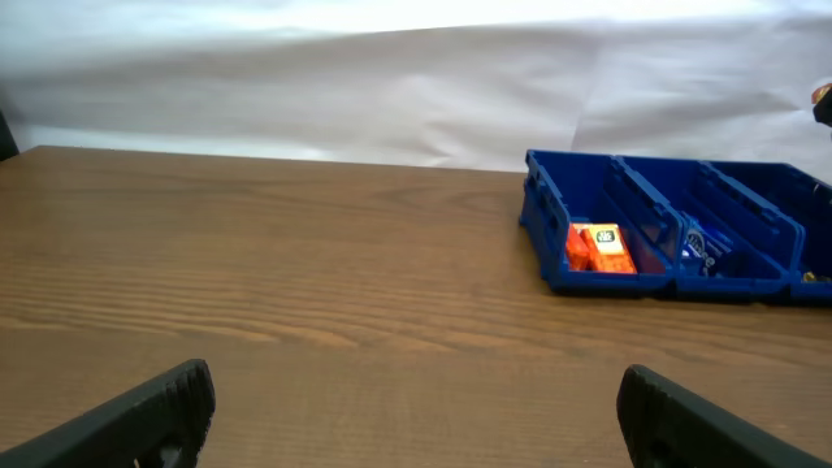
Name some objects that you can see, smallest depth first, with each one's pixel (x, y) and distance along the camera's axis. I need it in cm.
blue plastic bin: [766, 239], 37.0 cm
orange box: [609, 252], 38.9 cm
orange box: [576, 250], 38.9 cm
blue package: [718, 255], 39.8 cm
blue plastic bin: [797, 194], 44.4 cm
blue plastic bin: [562, 189], 48.7 cm

